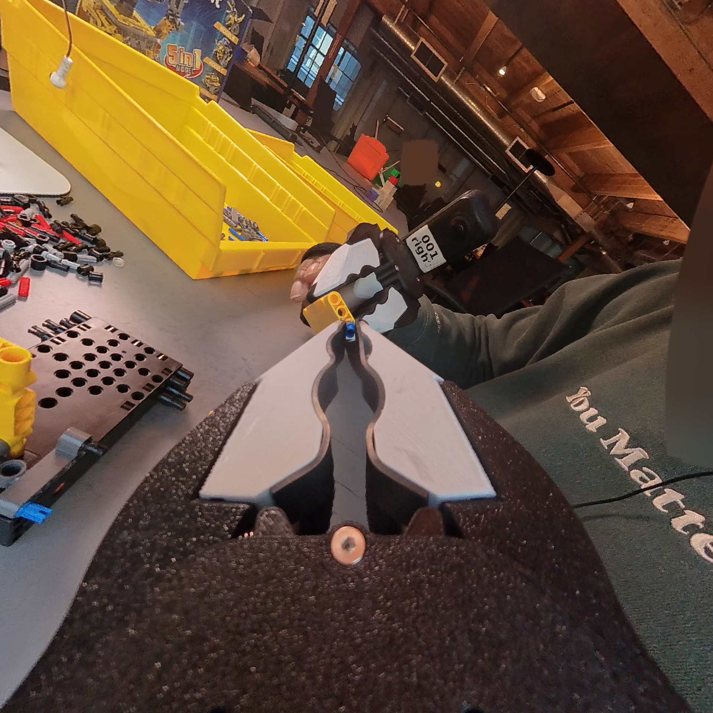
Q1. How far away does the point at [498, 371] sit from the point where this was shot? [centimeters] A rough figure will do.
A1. 39

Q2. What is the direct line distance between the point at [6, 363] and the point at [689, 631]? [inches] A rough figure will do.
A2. 11

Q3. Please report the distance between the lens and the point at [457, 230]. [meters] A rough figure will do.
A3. 0.26

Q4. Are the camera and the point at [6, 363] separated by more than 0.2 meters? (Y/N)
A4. N

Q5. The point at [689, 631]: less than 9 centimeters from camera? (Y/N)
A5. N

